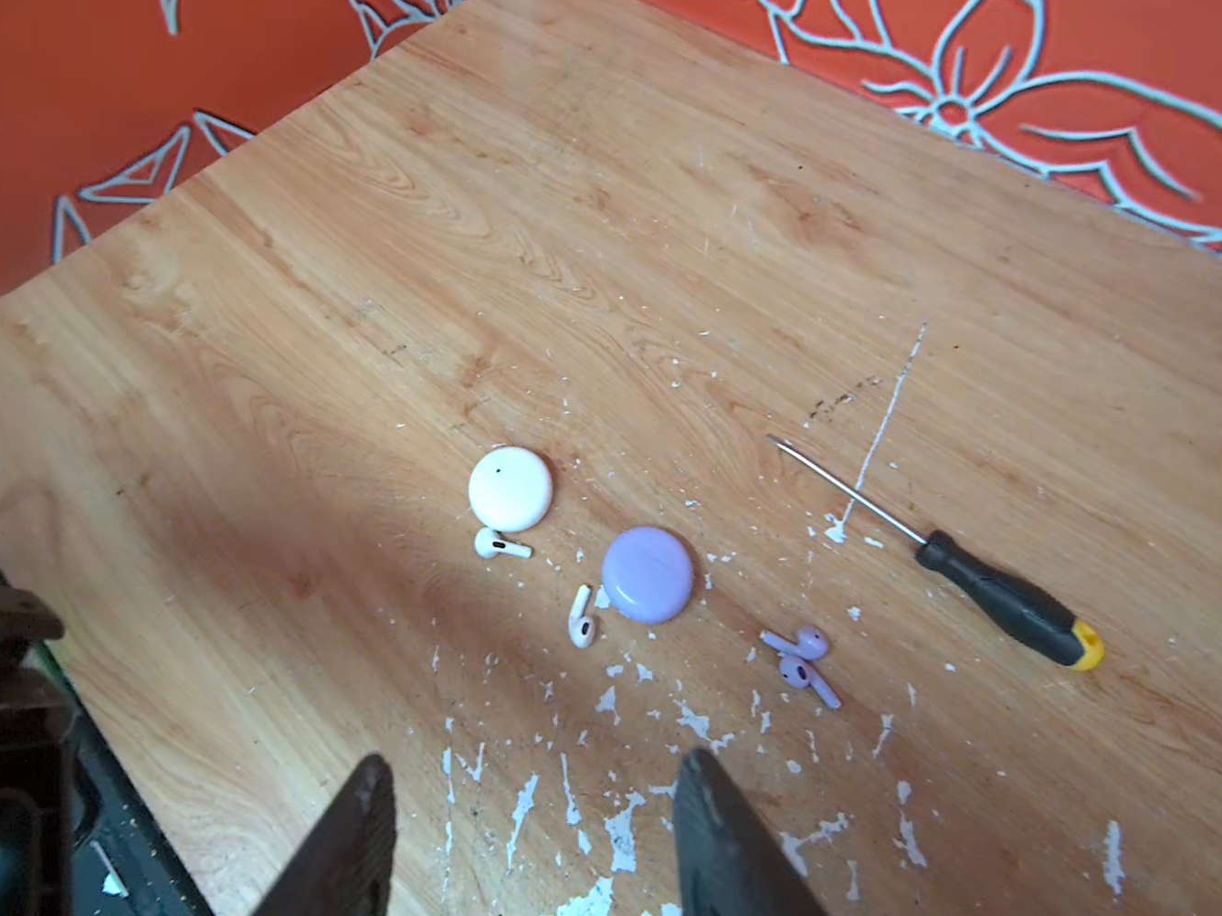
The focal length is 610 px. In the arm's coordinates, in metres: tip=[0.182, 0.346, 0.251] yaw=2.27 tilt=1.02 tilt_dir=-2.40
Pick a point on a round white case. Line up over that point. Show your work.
Round white case: pixel (510, 488)
Going straight down, the gripper lands at: (570, 818)
Offset right in the image ≈ -0.028 m
Offset up in the image ≈ 0.156 m
Image right, in the arm's axes = (cos(yaw), sin(yaw)) = (cos(2.27), sin(2.27)) = (-0.644, 0.765)
Image up, in the arm's axes = (-sin(yaw), cos(yaw)) = (-0.765, -0.644)
Move = offset right × image right + offset up × image up = -0.028 × (-0.644, 0.765) + 0.156 × (-0.765, -0.644) = (-0.101, -0.122) m
New position = tip + move = (0.182, 0.346) + (-0.101, -0.122) = (0.081, 0.224) m
Length of the move = √((-0.101)² + (-0.122)²) = 0.158 m
Lined up to begin with (within 0.02 m)? 0.158 ≥ 0.02, so no
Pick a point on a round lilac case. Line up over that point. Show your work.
Round lilac case: pixel (647, 574)
Going straight down, the gripper lands at: (570, 818)
Offset right in the image ≈ 0.047 m
Offset up in the image ≈ 0.106 m
Image right, in the arm's axes = (cos(yaw), sin(yaw)) = (cos(2.27), sin(2.27)) = (-0.644, 0.765)
Image up, in the arm's axes = (-sin(yaw), cos(yaw)) = (-0.765, -0.644)
Move = offset right × image right + offset up × image up = 0.047 × (-0.644, 0.765) + 0.106 × (-0.765, -0.644) = (-0.111, -0.032) m
New position = tip + move = (0.182, 0.346) + (-0.111, -0.032) = (0.071, 0.314) m
Length of the move = √((-0.111)² + (-0.032)²) = 0.116 m
Lined up to begin with (within 0.02 m)? 0.116 ≥ 0.02, so no
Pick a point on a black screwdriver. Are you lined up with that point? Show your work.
Black screwdriver: pixel (998, 599)
Going straight down, the gripper lands at: (570, 818)
Offset right in the image ≈ 0.228 m
Offset up in the image ≈ 0.089 m
Image right, in the arm's axes = (cos(yaw), sin(yaw)) = (cos(2.27), sin(2.27)) = (-0.644, 0.765)
Image up, in the arm's axes = (-sin(yaw), cos(yaw)) = (-0.765, -0.644)
Move = offset right × image right + offset up × image up = 0.228 × (-0.644, 0.765) + 0.089 × (-0.765, -0.644) = (-0.215, 0.117) m
New position = tip + move = (0.182, 0.346) + (-0.215, 0.117) = (-0.033, 0.463) m
Length of the move = √((-0.215)² + 0.117²) = 0.245 m
Lined up (within 0.02 m)? 0.245 ≥ 0.02, so no
